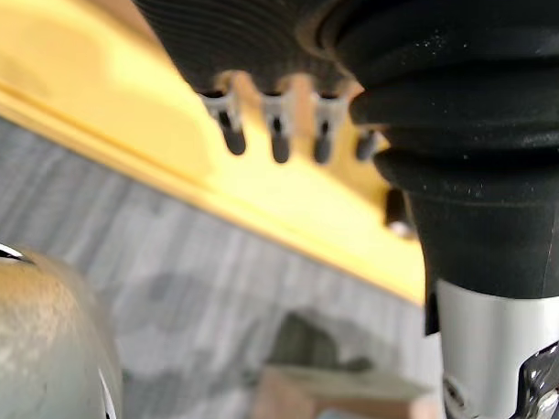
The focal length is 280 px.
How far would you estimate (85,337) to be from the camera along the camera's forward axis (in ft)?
0.467

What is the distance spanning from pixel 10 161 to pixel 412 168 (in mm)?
532

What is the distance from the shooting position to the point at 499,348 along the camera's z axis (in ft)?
0.228

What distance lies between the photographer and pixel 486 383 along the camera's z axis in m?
0.085

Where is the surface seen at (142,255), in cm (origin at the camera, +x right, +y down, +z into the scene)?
(-23.4, 8.0, 48.0)

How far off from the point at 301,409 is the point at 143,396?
261mm

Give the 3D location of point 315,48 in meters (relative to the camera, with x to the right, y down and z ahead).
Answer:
(0.009, -0.042, 0.073)

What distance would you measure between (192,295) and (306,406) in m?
0.276

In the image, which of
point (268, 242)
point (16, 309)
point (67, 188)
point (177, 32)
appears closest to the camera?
point (177, 32)

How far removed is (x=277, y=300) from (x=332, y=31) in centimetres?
61.9

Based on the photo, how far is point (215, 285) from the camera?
1.798 ft

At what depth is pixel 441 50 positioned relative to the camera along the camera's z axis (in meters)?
0.050

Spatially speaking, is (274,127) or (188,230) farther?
(188,230)

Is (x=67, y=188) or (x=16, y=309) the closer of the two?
(x=16, y=309)

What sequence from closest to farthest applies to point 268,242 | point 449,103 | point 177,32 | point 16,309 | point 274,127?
point 449,103 → point 177,32 → point 16,309 → point 274,127 → point 268,242

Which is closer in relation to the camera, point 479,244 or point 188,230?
point 479,244

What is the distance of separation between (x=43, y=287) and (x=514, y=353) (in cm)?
18.2

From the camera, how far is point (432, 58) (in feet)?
0.170

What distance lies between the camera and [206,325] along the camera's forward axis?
52.5 centimetres

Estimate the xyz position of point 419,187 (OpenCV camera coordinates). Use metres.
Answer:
(0.031, -0.005, 0.060)

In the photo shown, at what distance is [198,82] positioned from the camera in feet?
0.329

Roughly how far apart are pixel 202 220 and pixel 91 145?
263 mm

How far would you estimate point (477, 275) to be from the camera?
0.063 metres
